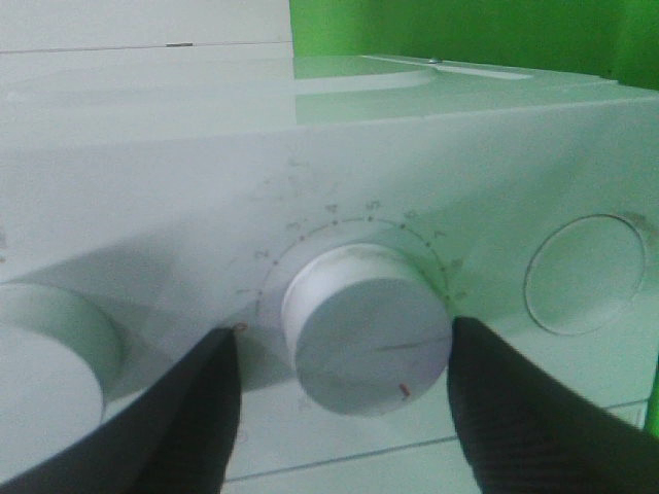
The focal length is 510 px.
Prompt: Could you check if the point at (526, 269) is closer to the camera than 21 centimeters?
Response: yes

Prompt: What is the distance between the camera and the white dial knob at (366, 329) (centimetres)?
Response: 11.0 centimeters

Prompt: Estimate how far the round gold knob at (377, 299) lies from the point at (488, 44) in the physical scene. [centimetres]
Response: The camera can't see the round gold knob from here.

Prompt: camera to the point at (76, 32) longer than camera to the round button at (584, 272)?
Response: yes

